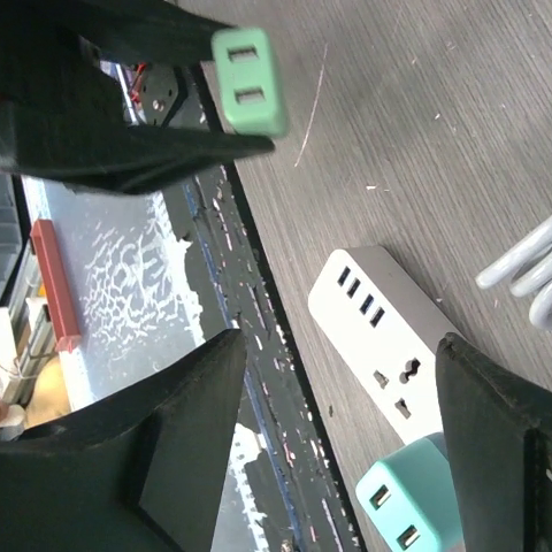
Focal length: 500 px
<question>Would you need to add to the white power strip at (384, 324)'s x-coordinate to reach the centre's x?</question>
<answer>No.</answer>
<question>Sorting detections by x descending, would the teal plug at (405, 488) come before or after an object sitting exactly at the image centre?</question>
<answer>Before.</answer>
